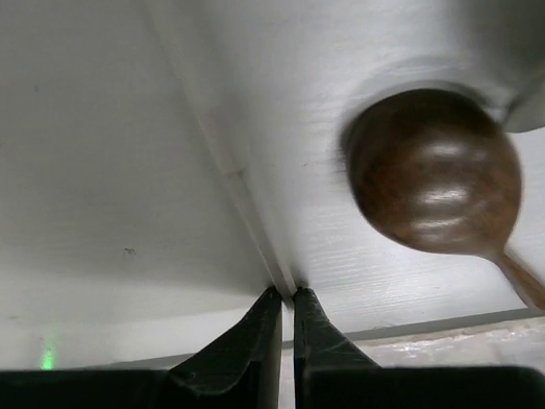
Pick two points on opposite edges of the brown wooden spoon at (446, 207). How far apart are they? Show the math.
Actual size ~ 3.1 cm
Endpoints: (372, 226), (520, 189)
Apparent size = sqrt((520 - 372)**2 + (226 - 189)**2) = 153 px
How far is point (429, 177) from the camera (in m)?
0.08
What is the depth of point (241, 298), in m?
0.15
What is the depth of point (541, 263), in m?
0.15
